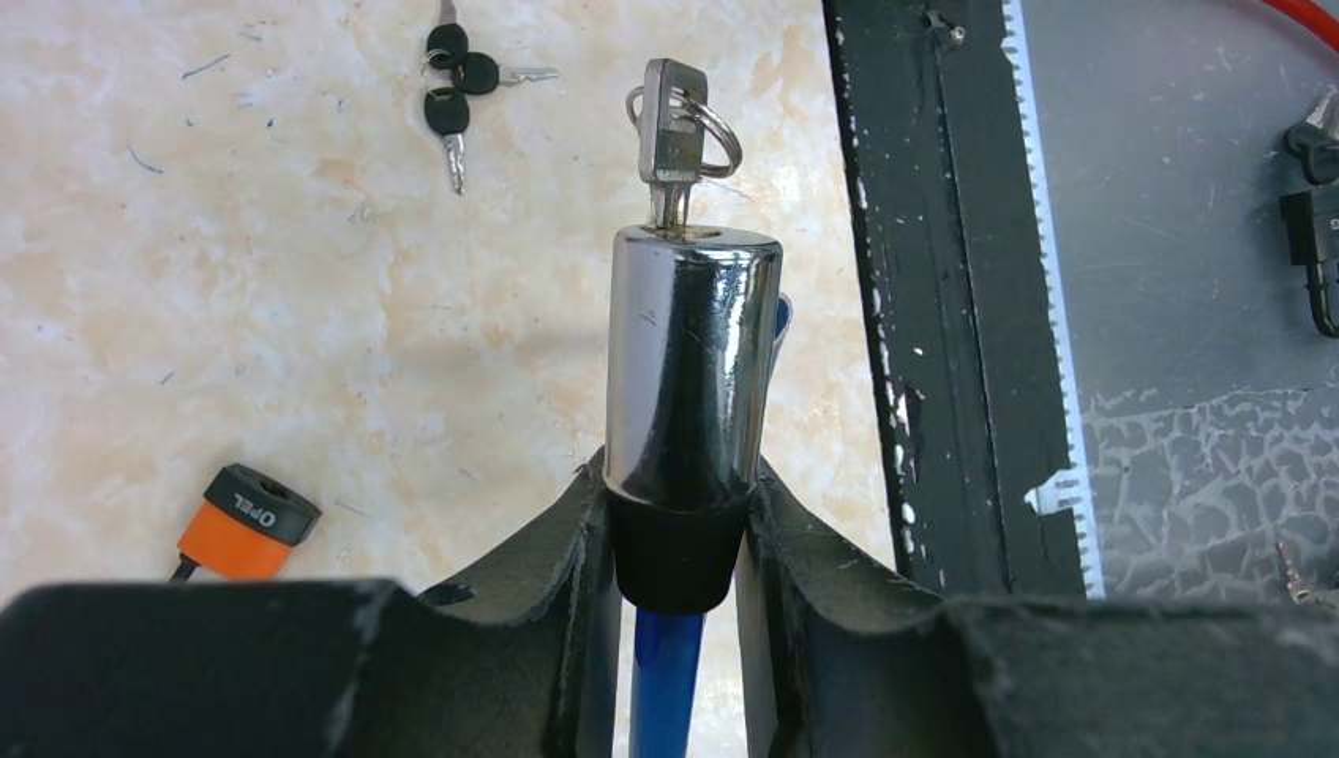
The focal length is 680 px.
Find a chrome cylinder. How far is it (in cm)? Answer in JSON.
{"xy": [695, 292], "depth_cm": 9.2}
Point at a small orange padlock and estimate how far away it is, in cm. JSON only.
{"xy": [253, 521], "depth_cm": 30.1}
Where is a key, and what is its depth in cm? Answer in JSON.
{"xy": [480, 75], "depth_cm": 35.3}
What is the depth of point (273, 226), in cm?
33.1
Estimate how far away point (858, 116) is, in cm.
40.1
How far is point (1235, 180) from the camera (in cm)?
45.5
